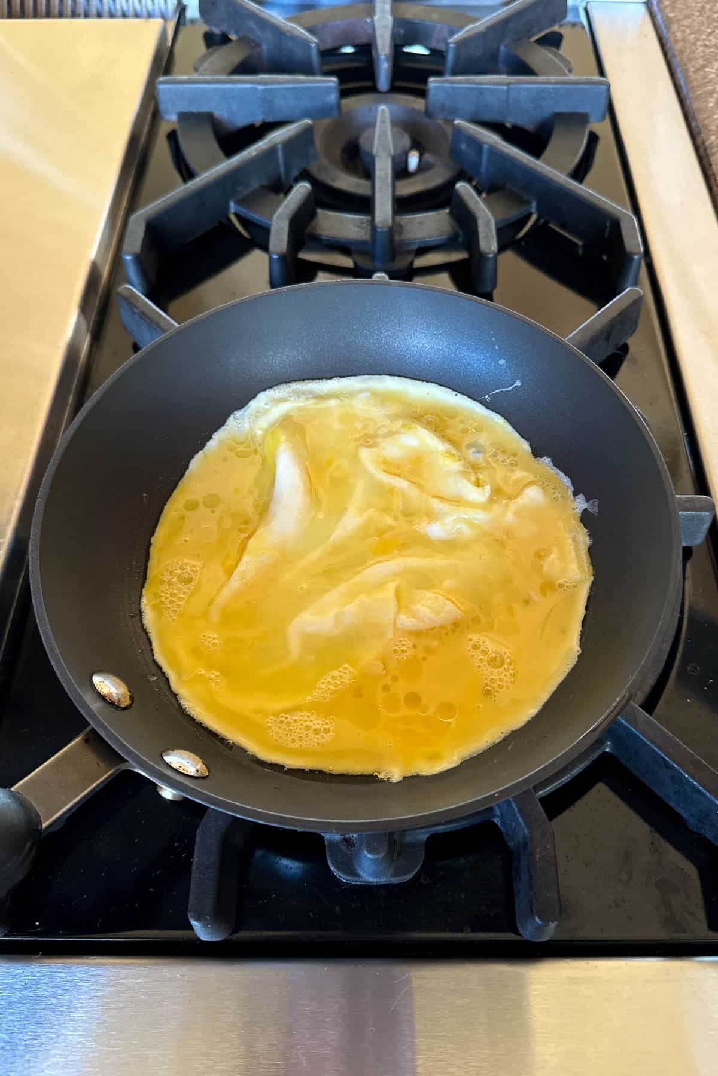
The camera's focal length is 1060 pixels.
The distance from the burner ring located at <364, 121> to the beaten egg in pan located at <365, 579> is 29 cm.
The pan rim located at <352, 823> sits 34 cm from the camera.
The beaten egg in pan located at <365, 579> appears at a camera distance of 46 cm.
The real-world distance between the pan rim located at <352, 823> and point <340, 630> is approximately 12 cm.
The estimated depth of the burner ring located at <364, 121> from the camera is 60 cm.
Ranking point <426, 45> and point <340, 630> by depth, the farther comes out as point <426, 45>.
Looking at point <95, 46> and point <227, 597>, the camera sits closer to point <227, 597>.
